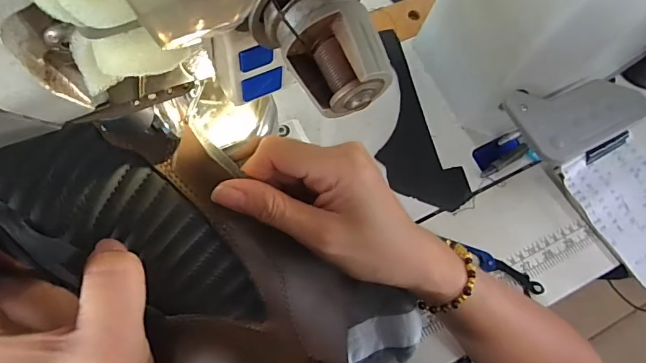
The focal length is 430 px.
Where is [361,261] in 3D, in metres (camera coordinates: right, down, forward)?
(0.020, 0.041, 0.222)

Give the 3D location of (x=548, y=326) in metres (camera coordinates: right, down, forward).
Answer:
(0.167, 0.107, 0.319)

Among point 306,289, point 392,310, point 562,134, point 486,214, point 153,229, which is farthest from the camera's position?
point 486,214

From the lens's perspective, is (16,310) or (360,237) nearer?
(16,310)

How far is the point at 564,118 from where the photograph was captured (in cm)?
36.3

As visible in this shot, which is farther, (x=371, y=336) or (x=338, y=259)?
(x=371, y=336)

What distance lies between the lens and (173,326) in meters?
0.18

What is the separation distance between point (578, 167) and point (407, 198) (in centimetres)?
18.0

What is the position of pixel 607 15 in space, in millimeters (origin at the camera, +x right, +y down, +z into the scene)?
(183, -107, 278)

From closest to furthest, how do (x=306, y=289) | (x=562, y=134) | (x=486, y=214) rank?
1. (x=306, y=289)
2. (x=562, y=134)
3. (x=486, y=214)

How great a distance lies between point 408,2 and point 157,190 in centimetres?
39.6

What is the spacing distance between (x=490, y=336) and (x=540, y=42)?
0.21m

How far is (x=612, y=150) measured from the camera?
45.6 cm

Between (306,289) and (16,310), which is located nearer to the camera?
(16,310)

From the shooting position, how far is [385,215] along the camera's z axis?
0.22 meters

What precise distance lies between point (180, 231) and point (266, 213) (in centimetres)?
4.2

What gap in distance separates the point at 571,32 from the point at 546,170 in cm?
18.8

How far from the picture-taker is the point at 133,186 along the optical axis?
21.2 cm

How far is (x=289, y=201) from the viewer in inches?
8.51

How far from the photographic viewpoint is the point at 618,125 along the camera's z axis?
1.194ft

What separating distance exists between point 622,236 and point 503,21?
24.8 centimetres

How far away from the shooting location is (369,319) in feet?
0.97

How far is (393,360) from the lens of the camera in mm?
289
